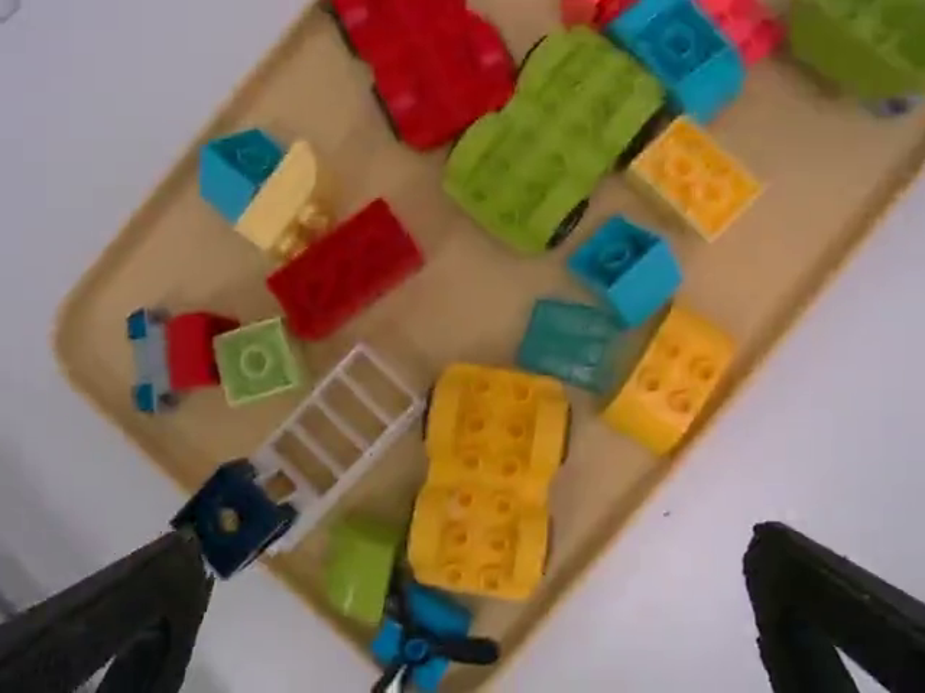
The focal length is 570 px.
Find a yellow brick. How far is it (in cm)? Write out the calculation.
Location: (674, 378)
Opposite edges: (634, 439), (711, 322)
Span in pixels = √((711 - 634)² + (439 - 322)²) = 140 px
True span ≈ 6.1 cm
Depth = focal length × true span / span in pixels = 570 × 6.1 / 140 = 24.8 cm
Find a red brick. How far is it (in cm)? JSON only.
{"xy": [343, 270], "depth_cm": 25.3}
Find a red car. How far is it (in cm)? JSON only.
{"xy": [424, 65], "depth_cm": 25.0}
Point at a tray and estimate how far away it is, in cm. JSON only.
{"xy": [103, 296], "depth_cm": 28.4}
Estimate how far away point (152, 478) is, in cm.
27.9
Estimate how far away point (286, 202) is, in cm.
24.5
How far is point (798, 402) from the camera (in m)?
0.256
